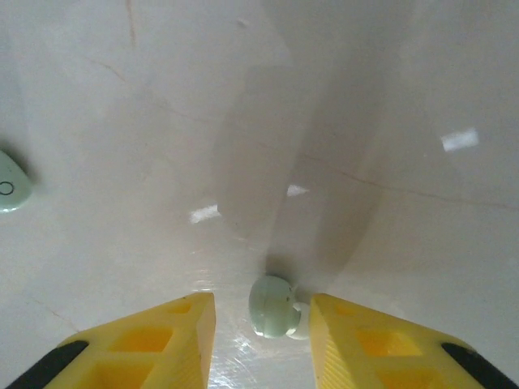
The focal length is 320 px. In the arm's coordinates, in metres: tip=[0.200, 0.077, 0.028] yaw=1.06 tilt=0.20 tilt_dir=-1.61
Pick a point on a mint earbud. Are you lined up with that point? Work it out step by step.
Mint earbud: pixel (273, 306)
Where the gripper would land: (267, 284)
Offset right in the picture ≈ 0.003 m
Offset up in the picture ≈ -0.005 m
Picture right, in the arm's axes = (cos(yaw), sin(yaw)) = (cos(1.06), sin(1.06)) = (0.489, 0.872)
Picture up, in the arm's axes = (-sin(yaw), cos(yaw)) = (-0.872, 0.489)
Move = offset right · picture right + offset up · picture up = 0.003 · (0.489, 0.872) + (-0.005) · (-0.872, 0.489) = (0.006, 0.000) m
Target = tip + move = (0.200, 0.077) + (0.006, 0.000) = (0.206, 0.077) m
Length of the move = √(0.006² + 0.000²) = 0.006 m
Lined up (within 0.02 m)? 0.006 < 0.02, so yes
